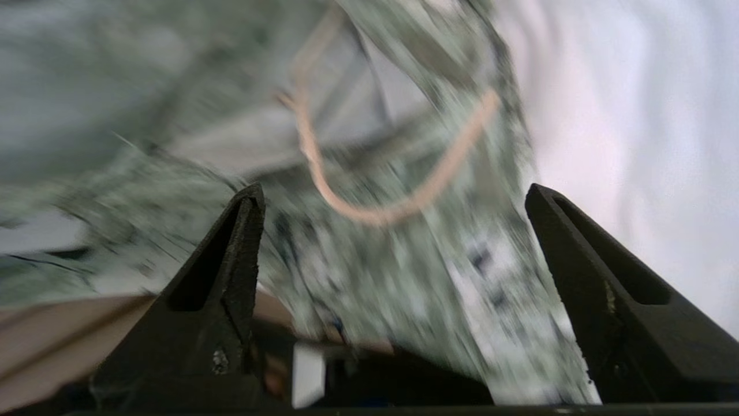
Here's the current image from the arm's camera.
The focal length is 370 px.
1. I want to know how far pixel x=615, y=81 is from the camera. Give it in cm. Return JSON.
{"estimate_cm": 21.1}
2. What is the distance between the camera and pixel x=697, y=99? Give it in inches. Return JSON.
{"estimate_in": 7.6}
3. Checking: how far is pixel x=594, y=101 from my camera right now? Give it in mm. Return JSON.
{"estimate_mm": 220}
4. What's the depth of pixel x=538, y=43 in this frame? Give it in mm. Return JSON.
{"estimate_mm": 226}
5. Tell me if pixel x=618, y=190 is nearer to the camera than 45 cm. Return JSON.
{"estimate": true}
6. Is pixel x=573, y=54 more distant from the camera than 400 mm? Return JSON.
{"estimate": false}
